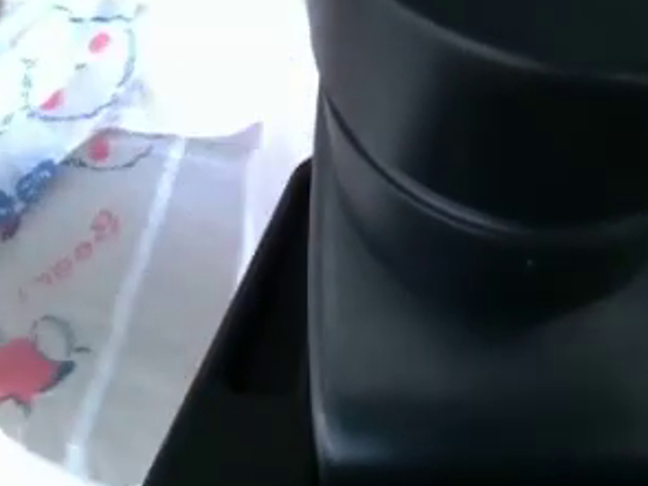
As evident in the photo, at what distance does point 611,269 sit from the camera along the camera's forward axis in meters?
0.060

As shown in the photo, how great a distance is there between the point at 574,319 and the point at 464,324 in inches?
0.42

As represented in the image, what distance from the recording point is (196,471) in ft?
0.255

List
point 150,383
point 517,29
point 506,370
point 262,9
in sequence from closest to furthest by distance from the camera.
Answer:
point 517,29
point 506,370
point 262,9
point 150,383

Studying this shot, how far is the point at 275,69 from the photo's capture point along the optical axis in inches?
11.89

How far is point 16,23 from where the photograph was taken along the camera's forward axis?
396 millimetres

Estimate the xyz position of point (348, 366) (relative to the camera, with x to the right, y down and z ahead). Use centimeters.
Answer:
(0.3, 1.2, 6.9)

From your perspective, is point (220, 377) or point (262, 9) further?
point (262, 9)

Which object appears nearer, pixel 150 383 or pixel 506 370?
pixel 506 370

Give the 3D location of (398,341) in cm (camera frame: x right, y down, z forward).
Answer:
(0.7, 0.9, 6.9)

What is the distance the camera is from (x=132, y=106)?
426 millimetres

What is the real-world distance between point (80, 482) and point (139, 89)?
0.744ft

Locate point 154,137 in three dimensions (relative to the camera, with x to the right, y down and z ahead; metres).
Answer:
(-0.096, -0.061, 0.424)

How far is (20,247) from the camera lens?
0.429 m

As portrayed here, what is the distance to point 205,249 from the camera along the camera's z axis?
1.281 ft

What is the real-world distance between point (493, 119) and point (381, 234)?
0.024m

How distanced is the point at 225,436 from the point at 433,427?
25mm

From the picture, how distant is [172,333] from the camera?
384mm

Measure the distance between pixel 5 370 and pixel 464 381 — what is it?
391 mm

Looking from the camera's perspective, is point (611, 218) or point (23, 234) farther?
point (23, 234)

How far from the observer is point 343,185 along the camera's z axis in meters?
0.067

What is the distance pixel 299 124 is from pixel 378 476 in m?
0.245

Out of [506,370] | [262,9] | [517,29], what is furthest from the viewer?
[262,9]
